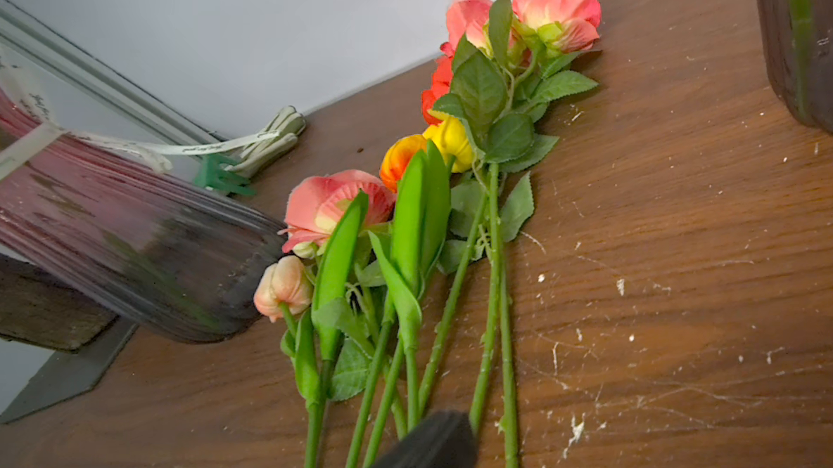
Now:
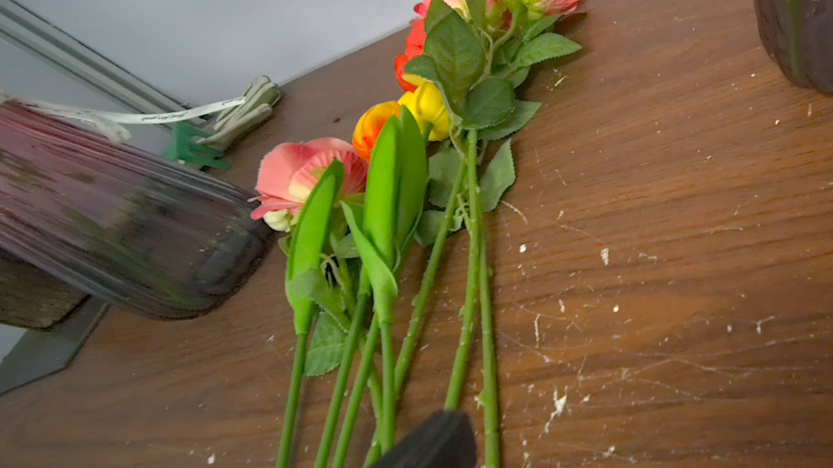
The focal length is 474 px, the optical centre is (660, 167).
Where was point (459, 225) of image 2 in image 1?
[480, 254]
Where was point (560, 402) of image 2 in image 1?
[578, 428]
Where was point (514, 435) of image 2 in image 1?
[533, 460]
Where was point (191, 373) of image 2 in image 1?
[216, 396]
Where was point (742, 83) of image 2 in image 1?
[752, 121]
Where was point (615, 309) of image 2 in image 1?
[630, 338]
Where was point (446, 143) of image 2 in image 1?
[467, 174]
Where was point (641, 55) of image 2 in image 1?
[654, 93]
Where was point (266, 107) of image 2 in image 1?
[292, 136]
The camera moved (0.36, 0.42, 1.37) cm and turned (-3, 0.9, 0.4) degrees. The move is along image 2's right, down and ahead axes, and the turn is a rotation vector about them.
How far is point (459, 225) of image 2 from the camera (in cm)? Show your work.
Same point in image 1: (480, 254)
Lens distortion: small
Without the rotation = (480, 254) rotated by (3, -0.9, -0.4) degrees = (473, 230)
Parallax in x = 473 − 459 = 14 px
Pixels from centre = 473 − 660 = -187 px
Depth = (focal length × move right − pixels from centre × move ahead) ÷ parallax = (474 × 0.36 − (-187) × 1.37) ÷ 14 = (170.64 − (-256.19)) ÷ 14 = 426.83 ÷ 14 = 30.5 cm
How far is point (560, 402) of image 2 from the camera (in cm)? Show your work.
Same point in image 1: (578, 428)
Lens distortion: small, but non-square pixels can throw off triangulation
Depth ≈ 21.2 cm
